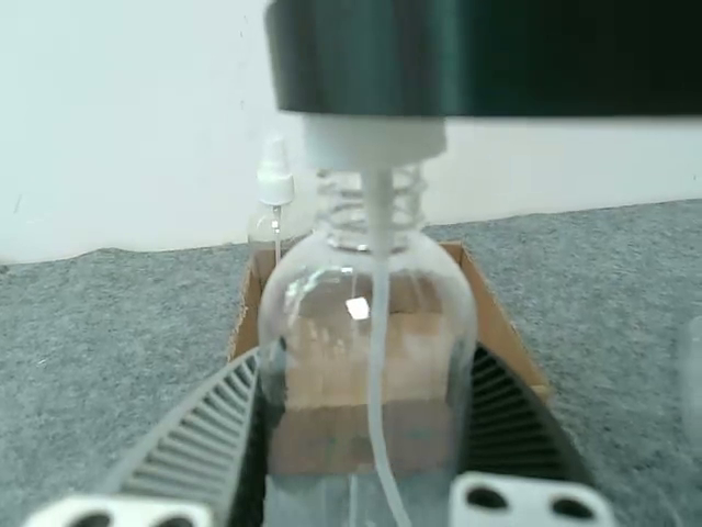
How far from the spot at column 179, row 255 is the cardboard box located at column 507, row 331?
roughly 15.1 inches
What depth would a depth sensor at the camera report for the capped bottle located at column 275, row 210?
roughly 14.0 inches
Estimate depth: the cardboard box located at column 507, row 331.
roughly 13.0 inches
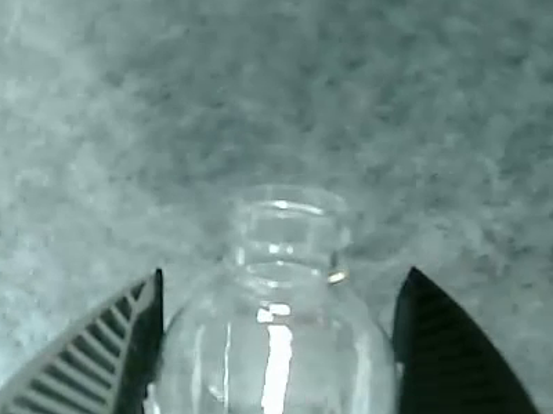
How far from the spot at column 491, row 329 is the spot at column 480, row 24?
roughly 2.8 inches
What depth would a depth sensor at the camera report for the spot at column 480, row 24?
roughly 5.5 inches
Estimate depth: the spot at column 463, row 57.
roughly 5.6 inches
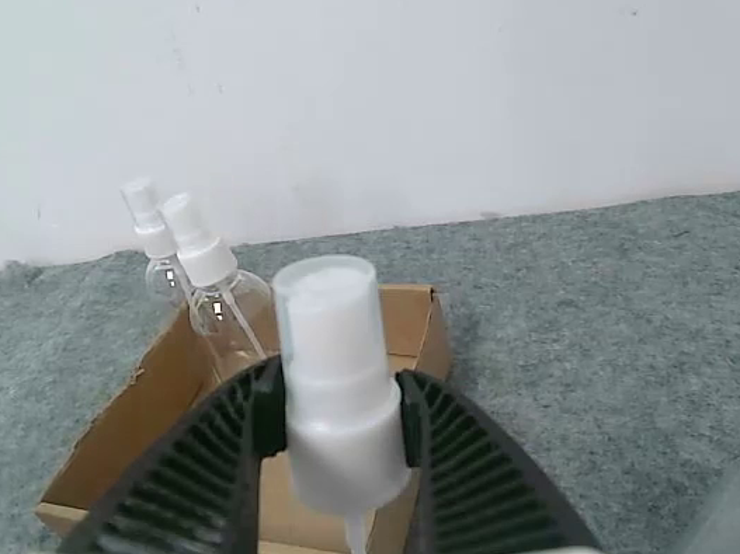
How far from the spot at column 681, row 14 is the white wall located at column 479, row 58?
roughly 6.0 inches
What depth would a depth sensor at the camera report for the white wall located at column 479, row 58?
roughly 20.0 inches
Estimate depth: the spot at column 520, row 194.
roughly 23.2 inches
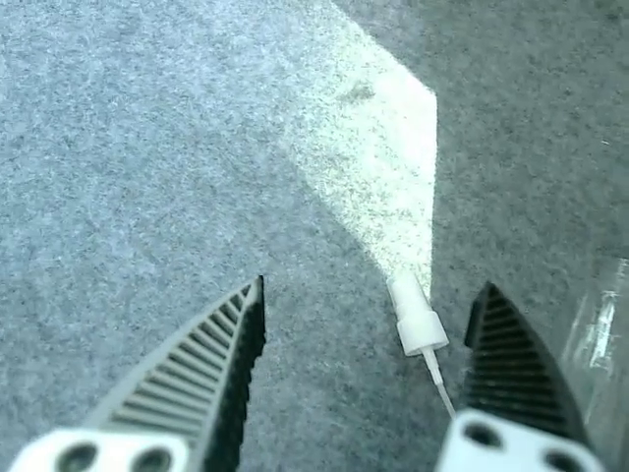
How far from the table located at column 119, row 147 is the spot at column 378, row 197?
roughly 5.7 inches
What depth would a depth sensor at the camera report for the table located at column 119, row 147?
roughly 9.6 inches
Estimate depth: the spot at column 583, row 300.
roughly 9.1 inches
